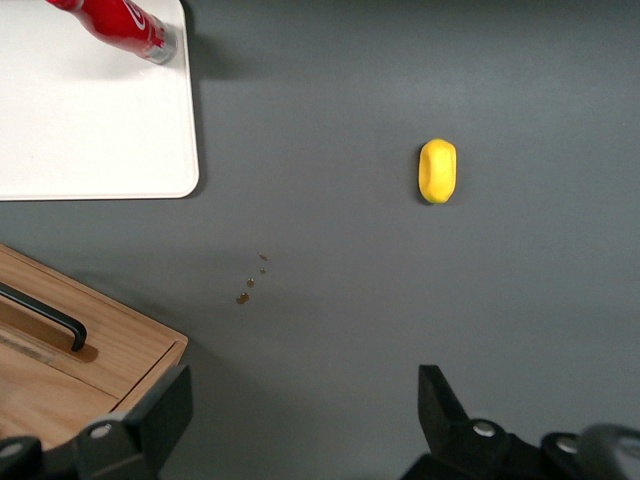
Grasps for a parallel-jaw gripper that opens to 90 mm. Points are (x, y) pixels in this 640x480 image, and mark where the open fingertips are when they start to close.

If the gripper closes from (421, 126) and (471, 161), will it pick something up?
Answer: No

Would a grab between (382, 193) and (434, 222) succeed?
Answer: No

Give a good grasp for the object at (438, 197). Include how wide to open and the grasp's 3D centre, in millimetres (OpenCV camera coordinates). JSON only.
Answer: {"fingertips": [[412, 171], [459, 170]], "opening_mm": 62, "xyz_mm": [147, -92, 508]}

